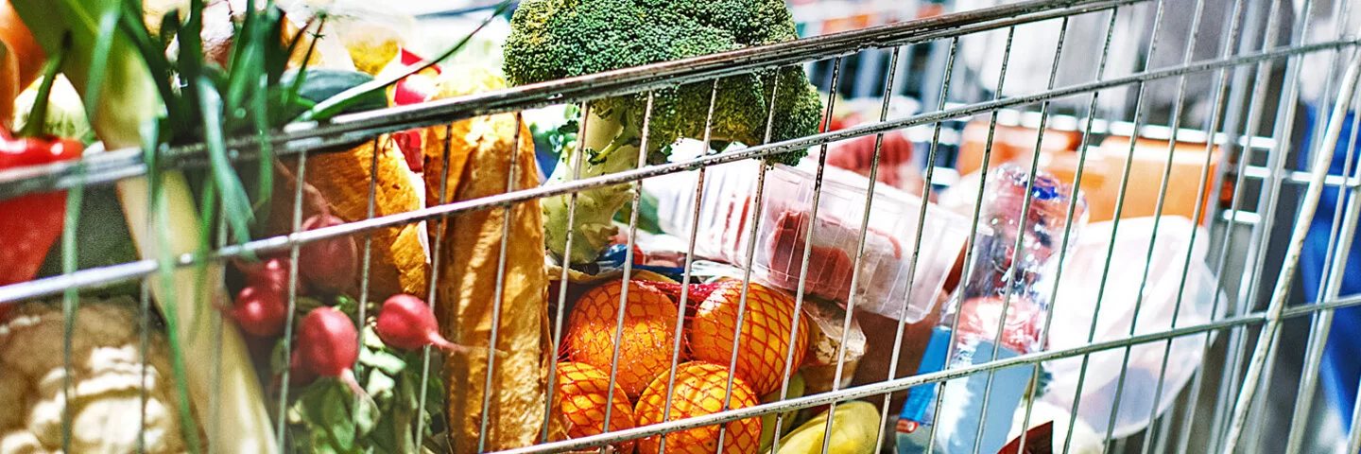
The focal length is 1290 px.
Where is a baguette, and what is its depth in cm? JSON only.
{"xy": [388, 200], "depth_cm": 68.3}
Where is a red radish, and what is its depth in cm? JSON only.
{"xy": [411, 324], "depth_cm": 64.3}
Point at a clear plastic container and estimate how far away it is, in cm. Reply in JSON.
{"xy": [825, 232], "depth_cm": 81.5}
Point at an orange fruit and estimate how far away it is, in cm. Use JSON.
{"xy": [633, 337], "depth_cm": 76.3}
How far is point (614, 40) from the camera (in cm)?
71.8
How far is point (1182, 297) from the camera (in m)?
0.95
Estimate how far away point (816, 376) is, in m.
0.83
